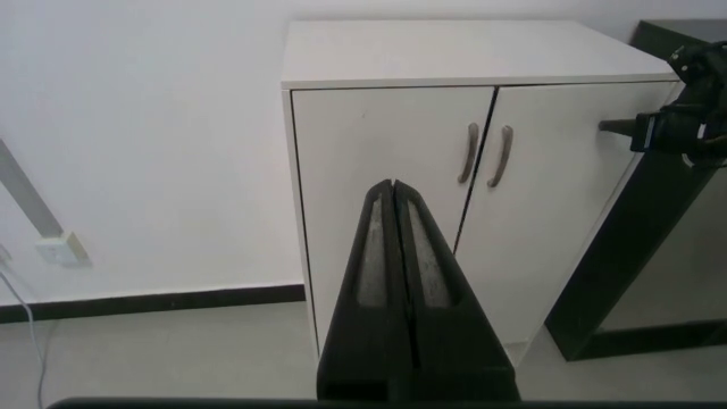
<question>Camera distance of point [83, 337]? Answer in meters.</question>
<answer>The depth is 0.857 meters.</answer>
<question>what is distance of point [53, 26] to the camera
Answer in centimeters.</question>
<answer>Maybe 51.8 centimeters.</answer>
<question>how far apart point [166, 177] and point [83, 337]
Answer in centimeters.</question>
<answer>Approximately 48.8 centimeters.</answer>
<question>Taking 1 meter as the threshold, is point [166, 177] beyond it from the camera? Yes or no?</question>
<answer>no</answer>
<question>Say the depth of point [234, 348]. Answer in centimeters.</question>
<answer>I'd say 85.2 centimeters.</answer>
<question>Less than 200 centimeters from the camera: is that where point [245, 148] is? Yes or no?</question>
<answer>yes</answer>
